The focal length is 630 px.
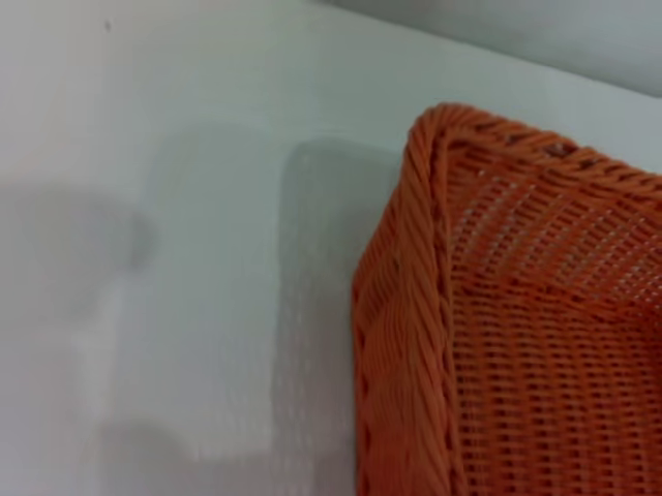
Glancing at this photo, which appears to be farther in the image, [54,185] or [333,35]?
[333,35]

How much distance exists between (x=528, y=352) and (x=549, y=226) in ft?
0.217

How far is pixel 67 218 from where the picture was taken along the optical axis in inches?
10.58

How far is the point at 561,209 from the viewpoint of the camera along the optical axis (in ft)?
0.987

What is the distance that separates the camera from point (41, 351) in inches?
9.55

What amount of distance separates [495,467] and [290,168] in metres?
0.176

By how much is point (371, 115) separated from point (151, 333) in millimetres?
185

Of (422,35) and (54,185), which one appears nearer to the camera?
(54,185)

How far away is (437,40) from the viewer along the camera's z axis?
1.393 ft

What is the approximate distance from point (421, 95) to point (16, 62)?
0.228m

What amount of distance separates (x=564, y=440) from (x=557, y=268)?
0.087 metres

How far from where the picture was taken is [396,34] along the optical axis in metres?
0.408

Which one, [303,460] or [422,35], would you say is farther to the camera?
[422,35]

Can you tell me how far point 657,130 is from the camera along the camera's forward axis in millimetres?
508

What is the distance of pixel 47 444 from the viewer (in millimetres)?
232

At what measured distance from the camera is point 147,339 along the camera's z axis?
0.262m

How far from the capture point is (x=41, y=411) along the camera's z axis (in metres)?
0.235

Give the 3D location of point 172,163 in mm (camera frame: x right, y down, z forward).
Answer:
(-72, -42, 301)

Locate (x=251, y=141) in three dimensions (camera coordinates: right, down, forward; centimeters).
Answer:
(-3.7, -5.7, 32.6)

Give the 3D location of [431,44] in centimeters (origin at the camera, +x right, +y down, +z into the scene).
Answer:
(7.1, -13.7, 42.0)

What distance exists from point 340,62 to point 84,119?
0.155 m
